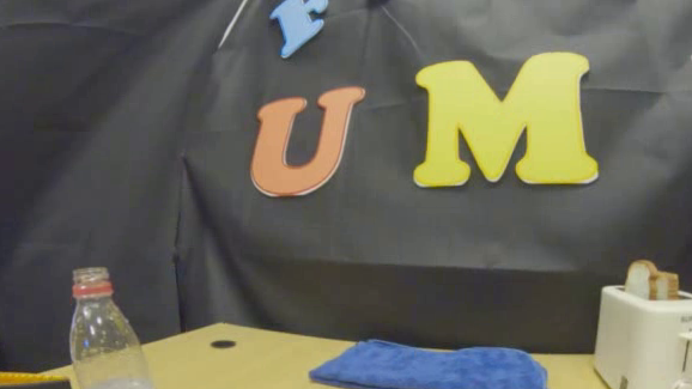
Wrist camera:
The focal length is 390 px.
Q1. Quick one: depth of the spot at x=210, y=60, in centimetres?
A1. In this image, the depth of the spot at x=210, y=60 is roughly 124.9 centimetres.

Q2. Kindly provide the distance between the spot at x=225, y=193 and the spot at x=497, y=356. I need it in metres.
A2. The segment joining the spot at x=225, y=193 and the spot at x=497, y=356 has a length of 0.838 metres.

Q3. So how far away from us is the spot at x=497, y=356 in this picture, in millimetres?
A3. The estimated depth of the spot at x=497, y=356 from the camera is 549 millimetres.

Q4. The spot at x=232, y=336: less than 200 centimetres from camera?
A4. yep

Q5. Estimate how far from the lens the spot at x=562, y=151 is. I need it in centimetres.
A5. Seen from the camera, the spot at x=562, y=151 lies at a depth of 64.0 centimetres.

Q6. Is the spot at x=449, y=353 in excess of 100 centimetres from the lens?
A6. nope

